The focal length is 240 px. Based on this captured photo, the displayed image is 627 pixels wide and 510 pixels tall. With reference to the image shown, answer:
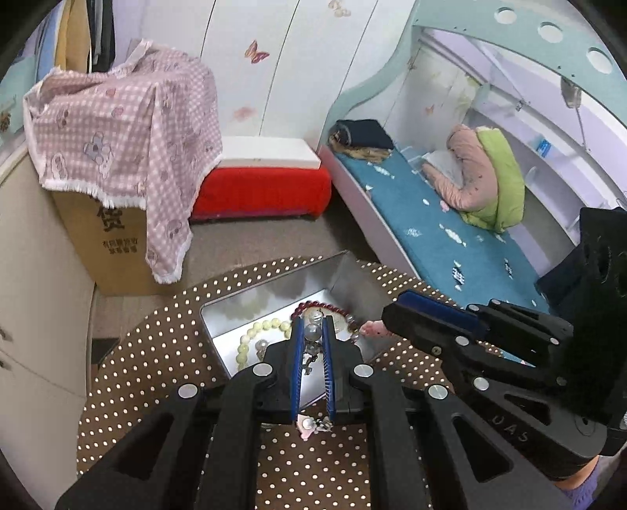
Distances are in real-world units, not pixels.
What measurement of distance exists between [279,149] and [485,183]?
1154 mm

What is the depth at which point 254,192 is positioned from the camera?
1.146 metres

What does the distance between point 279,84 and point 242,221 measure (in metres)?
0.812

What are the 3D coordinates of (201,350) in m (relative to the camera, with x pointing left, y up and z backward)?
(0.105, -0.080, -0.196)

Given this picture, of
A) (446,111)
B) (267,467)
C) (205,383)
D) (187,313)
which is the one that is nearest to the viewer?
(267,467)

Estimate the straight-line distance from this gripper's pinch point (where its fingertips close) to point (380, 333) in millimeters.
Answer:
45

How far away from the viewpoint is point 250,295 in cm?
18.3

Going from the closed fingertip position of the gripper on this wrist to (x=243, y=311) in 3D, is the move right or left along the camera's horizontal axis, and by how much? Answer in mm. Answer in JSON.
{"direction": "left", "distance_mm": 60}

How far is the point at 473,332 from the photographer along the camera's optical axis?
11.1 centimetres

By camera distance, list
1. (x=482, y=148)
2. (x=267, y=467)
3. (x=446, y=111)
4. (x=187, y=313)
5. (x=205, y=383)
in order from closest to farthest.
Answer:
(x=267, y=467)
(x=205, y=383)
(x=187, y=313)
(x=482, y=148)
(x=446, y=111)

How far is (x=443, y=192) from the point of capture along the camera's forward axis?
1.258 metres

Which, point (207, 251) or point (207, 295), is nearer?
point (207, 295)

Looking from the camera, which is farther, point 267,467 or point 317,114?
point 317,114

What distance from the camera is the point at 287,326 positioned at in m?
0.231

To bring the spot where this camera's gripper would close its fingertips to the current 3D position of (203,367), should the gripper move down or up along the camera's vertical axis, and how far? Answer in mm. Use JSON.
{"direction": "down", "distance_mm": 58}

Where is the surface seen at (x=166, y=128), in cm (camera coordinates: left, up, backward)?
(36.7, 33.2, -44.9)

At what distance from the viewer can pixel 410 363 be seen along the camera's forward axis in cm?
24.3

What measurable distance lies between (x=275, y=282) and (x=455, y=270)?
90.8cm

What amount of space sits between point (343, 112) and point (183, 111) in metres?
1.017

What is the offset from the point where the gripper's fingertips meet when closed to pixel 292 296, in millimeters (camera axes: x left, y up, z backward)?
(22, 2, -107)

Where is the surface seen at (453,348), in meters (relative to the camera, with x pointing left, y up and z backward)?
(-0.064, -0.040, -0.094)

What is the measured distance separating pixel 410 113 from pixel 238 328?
176.9 centimetres

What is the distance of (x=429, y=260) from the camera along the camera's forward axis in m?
0.854

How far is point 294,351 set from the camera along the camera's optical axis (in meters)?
0.092

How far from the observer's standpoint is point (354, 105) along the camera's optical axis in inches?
48.44

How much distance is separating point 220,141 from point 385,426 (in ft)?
3.984

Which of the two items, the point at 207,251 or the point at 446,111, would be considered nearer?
the point at 207,251
